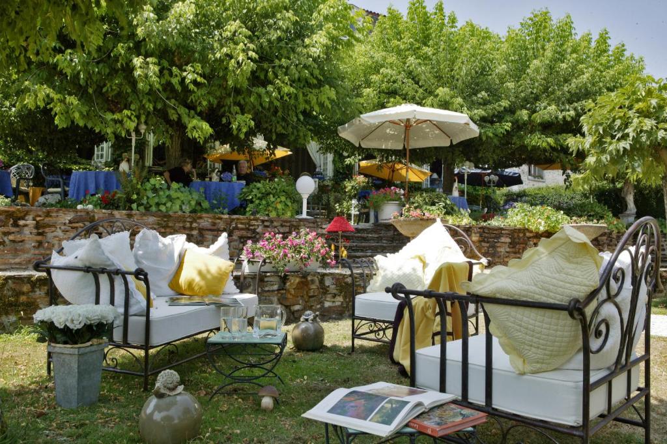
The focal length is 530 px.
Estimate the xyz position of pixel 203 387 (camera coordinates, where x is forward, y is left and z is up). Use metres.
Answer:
(3.89, 0.96, -1.22)

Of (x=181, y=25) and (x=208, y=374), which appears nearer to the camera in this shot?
(x=208, y=374)

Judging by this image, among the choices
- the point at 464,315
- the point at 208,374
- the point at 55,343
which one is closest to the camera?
the point at 464,315

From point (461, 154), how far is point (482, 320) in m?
8.31

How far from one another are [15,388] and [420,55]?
41.3 feet

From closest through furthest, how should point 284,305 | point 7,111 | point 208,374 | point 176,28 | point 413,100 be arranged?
point 208,374 < point 284,305 < point 176,28 < point 7,111 < point 413,100

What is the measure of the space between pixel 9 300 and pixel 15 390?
2.08 metres

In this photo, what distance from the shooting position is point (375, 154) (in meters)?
14.7

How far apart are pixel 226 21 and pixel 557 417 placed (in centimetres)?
855

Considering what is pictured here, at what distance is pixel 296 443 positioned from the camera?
9.57ft

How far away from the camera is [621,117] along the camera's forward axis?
766 cm

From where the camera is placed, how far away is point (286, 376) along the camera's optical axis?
13.7 feet

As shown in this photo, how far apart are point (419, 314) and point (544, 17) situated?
47.3ft

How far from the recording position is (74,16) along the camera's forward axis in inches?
130

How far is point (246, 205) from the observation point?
8938 mm

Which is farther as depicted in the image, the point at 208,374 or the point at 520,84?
the point at 520,84

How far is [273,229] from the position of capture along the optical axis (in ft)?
26.4

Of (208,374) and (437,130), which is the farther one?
(437,130)

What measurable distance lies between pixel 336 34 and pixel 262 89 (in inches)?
69.4

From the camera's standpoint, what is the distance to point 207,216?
7.54 m

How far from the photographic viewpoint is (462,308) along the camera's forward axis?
2.43 m

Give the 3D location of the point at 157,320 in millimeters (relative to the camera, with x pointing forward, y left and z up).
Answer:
(3773, 1257, -704)

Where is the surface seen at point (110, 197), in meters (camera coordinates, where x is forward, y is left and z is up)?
(7.59, 3.21, 0.36)
